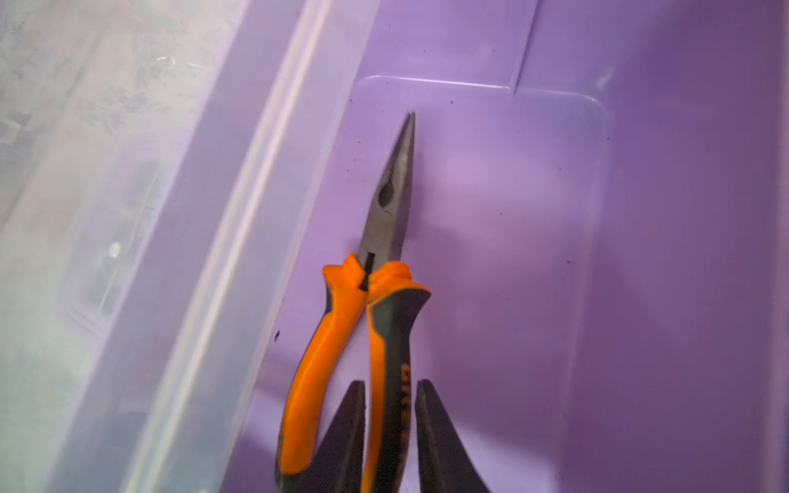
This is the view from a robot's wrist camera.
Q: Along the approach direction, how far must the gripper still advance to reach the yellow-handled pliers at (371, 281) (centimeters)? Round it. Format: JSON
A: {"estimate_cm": 2}
